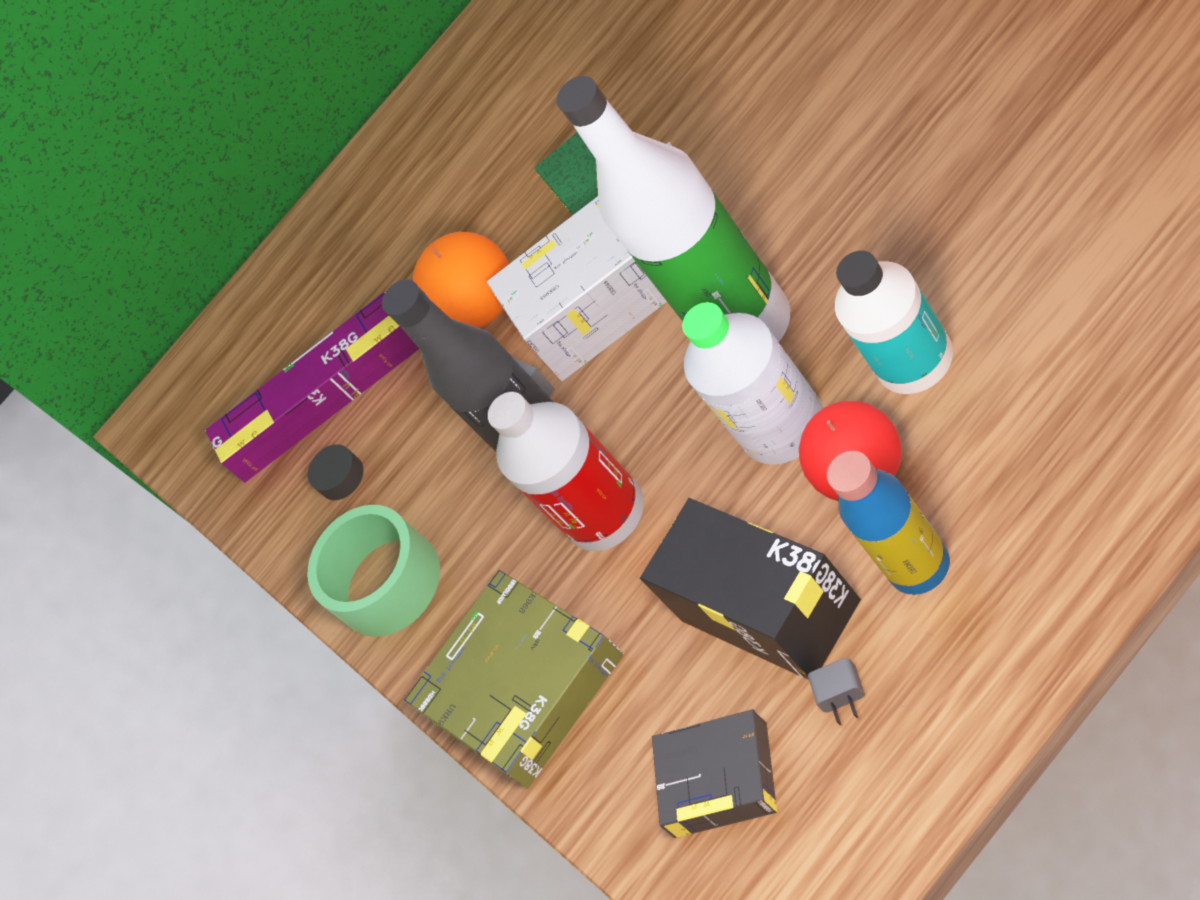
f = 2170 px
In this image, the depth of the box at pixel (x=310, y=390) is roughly 1.82 metres.
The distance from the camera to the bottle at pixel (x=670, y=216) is 1.53 metres.
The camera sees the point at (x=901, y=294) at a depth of 1.53 metres.
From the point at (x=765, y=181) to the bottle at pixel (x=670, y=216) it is 0.25 metres.
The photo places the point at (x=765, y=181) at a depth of 1.76 metres.
